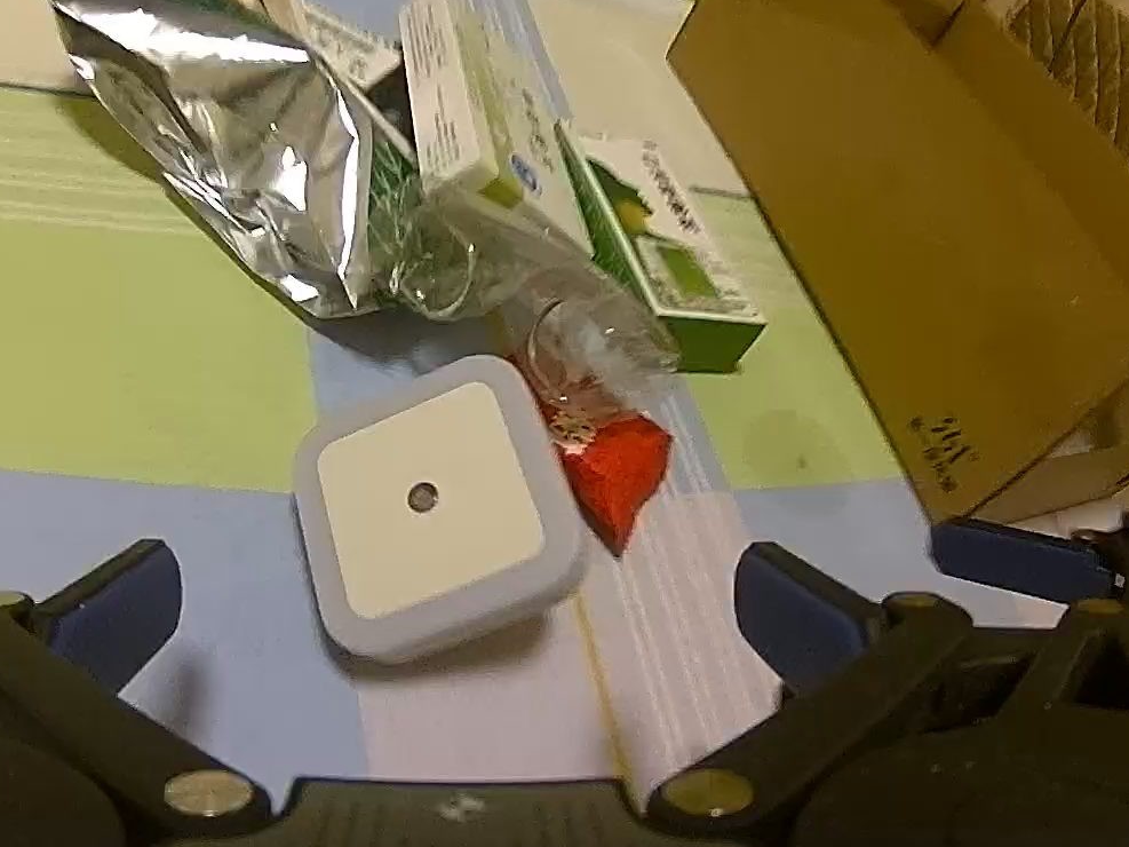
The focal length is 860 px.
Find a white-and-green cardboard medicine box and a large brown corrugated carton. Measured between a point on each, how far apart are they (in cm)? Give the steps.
White-and-green cardboard medicine box: at (648, 232), depth ≈ 32.9 cm
Large brown corrugated carton: at (1035, 337), depth ≈ 27.8 cm
Gap in the image plane ≈ 15.5 cm
Depth gap = 32.9 - 27.8 = 5.1 cm
Total distance = sqrt(gap in the image plane^2 + depth gap^2) = sqrt(15.5^2 + 5.1^2) = 16.3 cm
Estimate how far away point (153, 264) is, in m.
0.27
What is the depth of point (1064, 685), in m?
0.07
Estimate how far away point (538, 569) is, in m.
0.19
